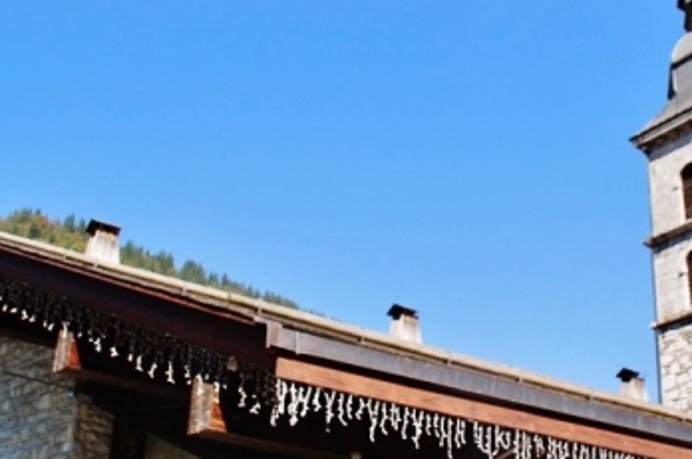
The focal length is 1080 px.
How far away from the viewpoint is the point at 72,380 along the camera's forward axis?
10.0 meters

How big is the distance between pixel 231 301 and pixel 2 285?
3488 mm

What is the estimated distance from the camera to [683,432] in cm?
782

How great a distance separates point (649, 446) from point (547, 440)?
906 mm

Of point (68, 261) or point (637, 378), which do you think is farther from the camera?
point (637, 378)

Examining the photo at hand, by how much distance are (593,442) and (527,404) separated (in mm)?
635

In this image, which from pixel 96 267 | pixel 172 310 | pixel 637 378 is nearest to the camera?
pixel 172 310

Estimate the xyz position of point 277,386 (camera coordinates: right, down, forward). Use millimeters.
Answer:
(-398, 924, 6408)

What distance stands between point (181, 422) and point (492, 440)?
336 cm

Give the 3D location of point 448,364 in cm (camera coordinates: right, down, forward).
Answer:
(67, 89, 708)

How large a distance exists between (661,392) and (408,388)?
60.6 feet

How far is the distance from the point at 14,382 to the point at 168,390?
2905 millimetres

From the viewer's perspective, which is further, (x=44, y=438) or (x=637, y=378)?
(x=637, y=378)

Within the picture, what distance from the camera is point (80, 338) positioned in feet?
28.8

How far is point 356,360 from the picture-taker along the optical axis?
21.5 feet

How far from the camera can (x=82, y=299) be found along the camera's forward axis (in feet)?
27.1

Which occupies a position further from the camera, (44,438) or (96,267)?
(44,438)

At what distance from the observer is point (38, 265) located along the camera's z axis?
8862 millimetres

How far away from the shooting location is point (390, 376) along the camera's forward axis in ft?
22.0

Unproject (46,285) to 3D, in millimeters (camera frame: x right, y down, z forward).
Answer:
(-2358, 446, 8829)

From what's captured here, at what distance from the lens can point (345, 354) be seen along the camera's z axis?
651cm

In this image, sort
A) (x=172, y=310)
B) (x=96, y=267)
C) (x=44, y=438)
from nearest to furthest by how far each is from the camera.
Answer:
1. (x=172, y=310)
2. (x=96, y=267)
3. (x=44, y=438)

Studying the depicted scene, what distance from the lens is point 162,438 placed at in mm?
10053
